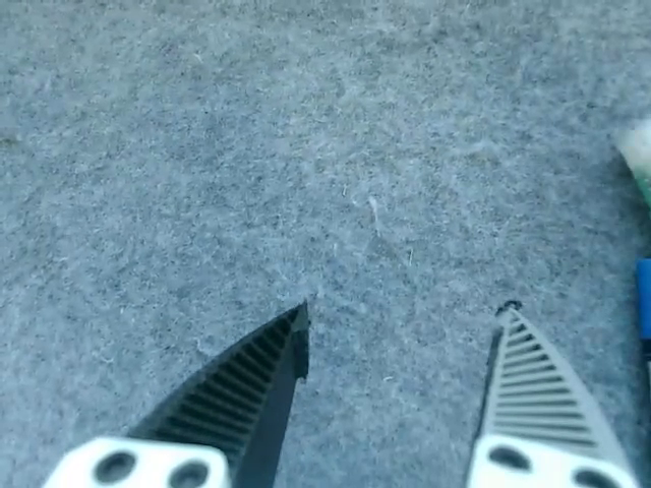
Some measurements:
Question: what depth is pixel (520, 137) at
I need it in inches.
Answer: about 6.7in

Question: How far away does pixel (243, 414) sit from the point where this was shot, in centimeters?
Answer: about 9.1cm

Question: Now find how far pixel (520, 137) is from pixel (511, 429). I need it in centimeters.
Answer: about 12.0cm

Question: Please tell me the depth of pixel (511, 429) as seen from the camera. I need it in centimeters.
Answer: about 8.2cm

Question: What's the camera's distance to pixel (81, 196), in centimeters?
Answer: about 21.2cm

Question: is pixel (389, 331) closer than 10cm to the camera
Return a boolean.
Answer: false

